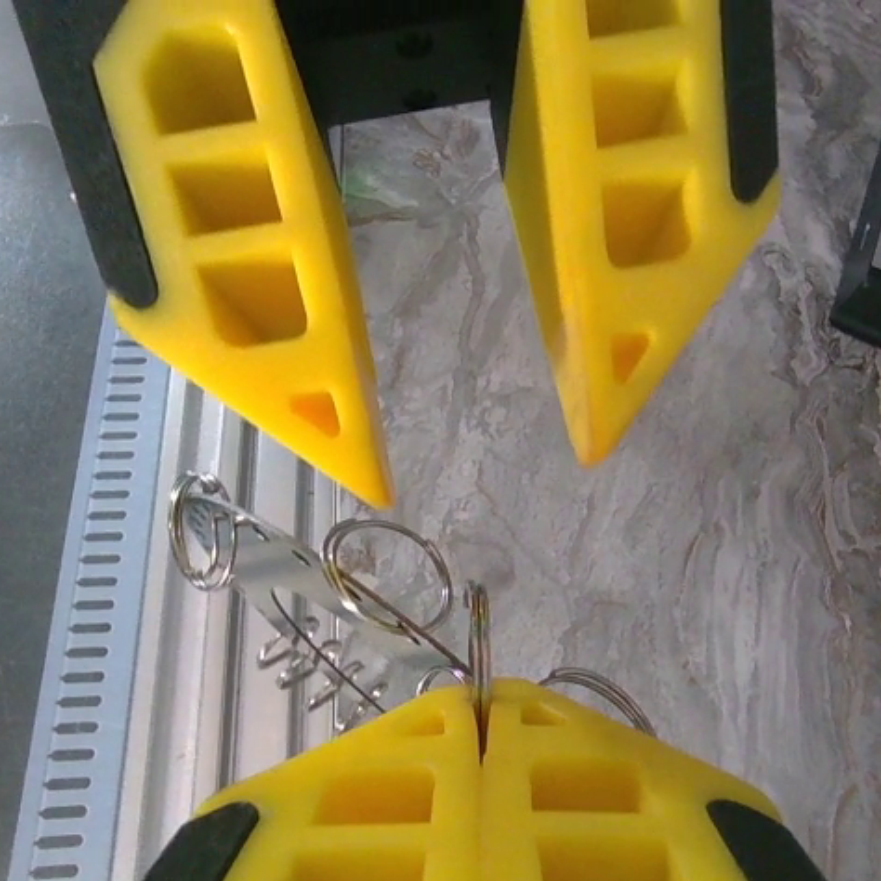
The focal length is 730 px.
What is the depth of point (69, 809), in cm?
30.4
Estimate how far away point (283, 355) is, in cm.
8.3
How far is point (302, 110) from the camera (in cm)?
8.5
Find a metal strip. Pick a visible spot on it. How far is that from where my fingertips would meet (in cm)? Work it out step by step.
Where the fingertips would meet: at (480, 721), depth ≈ 9.3 cm
Metal strip: at (80, 729), depth ≈ 31.7 cm
Forward = object depth - fingertip depth = 31.7 - 9.3 = 22.4 cm
Right of the fingertips ≈ -17.3 cm
Down from the fingertips ≈ 8.9 cm
Straight-line distance = √(forward² + right² + down²) = √(22.4² + (-17.3)² + 8.9²) = 29.7 cm
